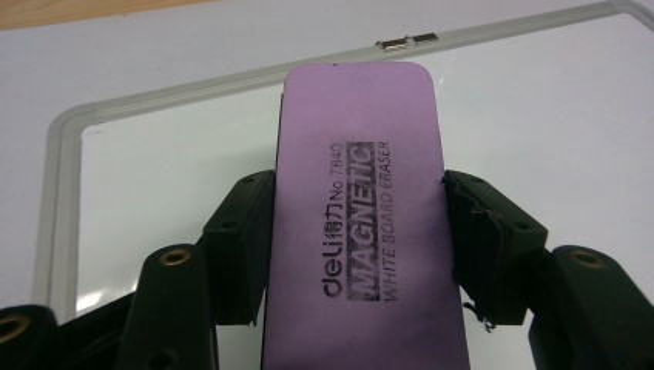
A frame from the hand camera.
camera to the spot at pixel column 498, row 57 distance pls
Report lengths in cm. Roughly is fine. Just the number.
24
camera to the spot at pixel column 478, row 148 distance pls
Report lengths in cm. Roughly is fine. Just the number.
20
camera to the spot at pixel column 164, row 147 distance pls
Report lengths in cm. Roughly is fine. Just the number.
19
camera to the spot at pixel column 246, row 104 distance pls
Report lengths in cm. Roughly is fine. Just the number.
21
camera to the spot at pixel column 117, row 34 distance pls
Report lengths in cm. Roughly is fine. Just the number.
26
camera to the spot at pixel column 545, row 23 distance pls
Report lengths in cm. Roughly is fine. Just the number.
26
